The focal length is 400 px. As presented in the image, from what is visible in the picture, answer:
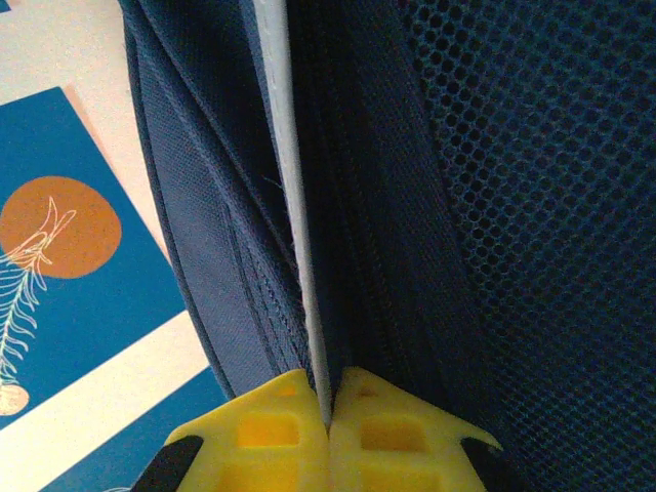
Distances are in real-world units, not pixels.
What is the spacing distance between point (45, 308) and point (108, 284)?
9.3 cm

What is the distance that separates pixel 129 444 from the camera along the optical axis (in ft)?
2.310

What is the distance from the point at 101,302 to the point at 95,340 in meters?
0.064

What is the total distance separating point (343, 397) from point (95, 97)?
710 millimetres

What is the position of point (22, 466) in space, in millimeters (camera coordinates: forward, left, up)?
(621, 472, -347)

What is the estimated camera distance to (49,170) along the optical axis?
1.986 feet

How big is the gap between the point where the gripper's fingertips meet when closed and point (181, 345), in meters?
0.716

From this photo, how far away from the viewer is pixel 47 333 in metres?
0.625

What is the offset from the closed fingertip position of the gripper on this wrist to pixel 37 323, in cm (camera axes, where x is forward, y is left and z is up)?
(52.2, 44.7, -8.8)

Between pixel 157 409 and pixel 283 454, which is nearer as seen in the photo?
pixel 283 454

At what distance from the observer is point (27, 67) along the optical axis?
578 mm

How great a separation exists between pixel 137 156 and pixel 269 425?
2.273 ft

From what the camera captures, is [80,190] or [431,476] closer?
[431,476]

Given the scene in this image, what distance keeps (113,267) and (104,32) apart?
0.373 meters

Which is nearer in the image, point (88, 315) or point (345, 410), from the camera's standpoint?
point (345, 410)

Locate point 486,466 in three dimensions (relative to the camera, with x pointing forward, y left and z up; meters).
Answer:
(0.057, -0.023, -0.032)

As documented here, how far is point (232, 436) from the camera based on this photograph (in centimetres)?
6.4

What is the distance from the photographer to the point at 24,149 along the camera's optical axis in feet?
1.923

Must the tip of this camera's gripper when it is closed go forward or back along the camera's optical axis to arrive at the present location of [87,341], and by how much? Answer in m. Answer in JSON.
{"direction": "forward", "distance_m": 0.562}

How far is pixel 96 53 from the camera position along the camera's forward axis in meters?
0.622

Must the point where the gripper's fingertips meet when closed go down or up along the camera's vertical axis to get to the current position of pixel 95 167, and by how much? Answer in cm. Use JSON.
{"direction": "up", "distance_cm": 15.7}

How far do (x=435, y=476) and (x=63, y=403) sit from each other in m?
0.765

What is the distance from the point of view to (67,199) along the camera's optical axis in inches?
24.46

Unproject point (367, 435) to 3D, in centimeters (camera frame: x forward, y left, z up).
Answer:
(7.1, -0.8, -3.4)

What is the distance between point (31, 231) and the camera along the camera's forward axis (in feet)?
1.971
